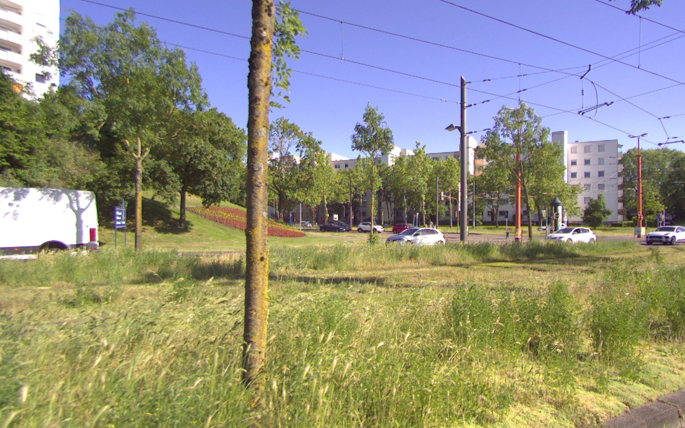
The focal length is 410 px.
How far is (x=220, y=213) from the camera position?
3336 centimetres

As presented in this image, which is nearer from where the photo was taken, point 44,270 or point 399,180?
point 44,270

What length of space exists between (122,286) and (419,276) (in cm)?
611

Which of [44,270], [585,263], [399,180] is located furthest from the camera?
[399,180]

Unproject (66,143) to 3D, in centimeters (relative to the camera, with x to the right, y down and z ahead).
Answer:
(-2003, -490, 2949)

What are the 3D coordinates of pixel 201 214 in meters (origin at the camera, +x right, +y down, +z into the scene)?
(-11.14, 0.02, 32.09)

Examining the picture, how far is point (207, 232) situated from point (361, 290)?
22.5m

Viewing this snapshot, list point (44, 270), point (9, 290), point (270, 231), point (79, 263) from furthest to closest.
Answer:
point (270, 231), point (79, 263), point (44, 270), point (9, 290)

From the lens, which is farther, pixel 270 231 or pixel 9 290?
pixel 270 231

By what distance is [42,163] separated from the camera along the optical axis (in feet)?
85.9

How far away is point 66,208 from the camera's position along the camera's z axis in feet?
44.7

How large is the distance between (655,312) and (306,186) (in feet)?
139

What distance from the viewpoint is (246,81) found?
98.5 inches

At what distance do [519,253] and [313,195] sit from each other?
96.2ft

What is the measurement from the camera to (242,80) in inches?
98.1

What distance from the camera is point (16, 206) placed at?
12.9 m

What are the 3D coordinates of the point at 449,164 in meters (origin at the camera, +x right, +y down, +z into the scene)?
(19.44, -8.57, 74.49)

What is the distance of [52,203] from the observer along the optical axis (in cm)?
1343

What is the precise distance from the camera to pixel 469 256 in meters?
14.0

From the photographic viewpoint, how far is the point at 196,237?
26353 millimetres

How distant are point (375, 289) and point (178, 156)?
22.4 meters

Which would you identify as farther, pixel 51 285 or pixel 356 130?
pixel 356 130

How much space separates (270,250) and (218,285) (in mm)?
5764
